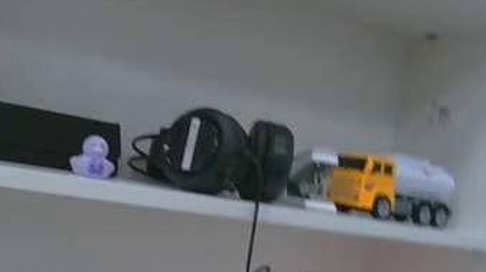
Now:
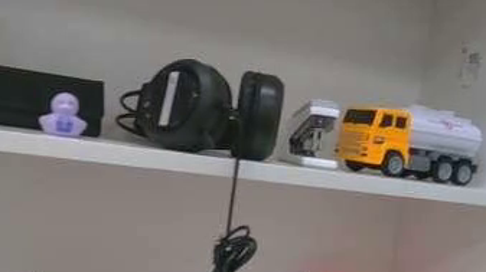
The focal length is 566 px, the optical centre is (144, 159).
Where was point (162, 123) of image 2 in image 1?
[184, 167]
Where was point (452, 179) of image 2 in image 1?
[431, 223]
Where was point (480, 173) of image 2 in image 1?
[454, 218]
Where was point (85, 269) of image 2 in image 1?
out of view
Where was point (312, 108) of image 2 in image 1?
[313, 155]
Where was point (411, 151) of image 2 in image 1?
[397, 197]
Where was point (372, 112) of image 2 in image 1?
[363, 160]
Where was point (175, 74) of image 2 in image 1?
[196, 121]
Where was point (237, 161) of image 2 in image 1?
[256, 205]
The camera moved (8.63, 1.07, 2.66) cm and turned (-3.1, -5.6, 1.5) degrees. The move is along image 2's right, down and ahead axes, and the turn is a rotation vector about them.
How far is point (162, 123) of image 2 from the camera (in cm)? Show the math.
Match in image 1: (184, 167)
Lens distortion: small
Without the rotation = (184, 167) rotated by (3.1, 5.6, -1.5) degrees = (240, 134)
Disparity in x = 240 - 162 = 78 px
Pixels from centre = 240 - 144 = 96 px
Depth = (focal length × move right - pixels from centre × move ahead) / disparity = (566 × 8.63 - 96 × 2.66) / 78 = (4884.58 - 255.36) / 78 = 4629.22 / 78 = 59.3 cm
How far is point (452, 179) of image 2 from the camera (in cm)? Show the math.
Match in image 1: (431, 223)
Lens distortion: small
Without the rotation = (431, 223) rotated by (3.1, 5.6, -1.5) degrees = (504, 186)
Disparity in x = 504 - 452 = 52 px
Pixels from centre = 504 - 144 = 360 px
Depth = (focal length × move right - pixels from centre × move ahead) / disparity = (566 × 8.63 - 360 × 2.66) / 52 = (4884.58 - 957.6) / 52 = 3926.98 / 52 = 75.5 cm
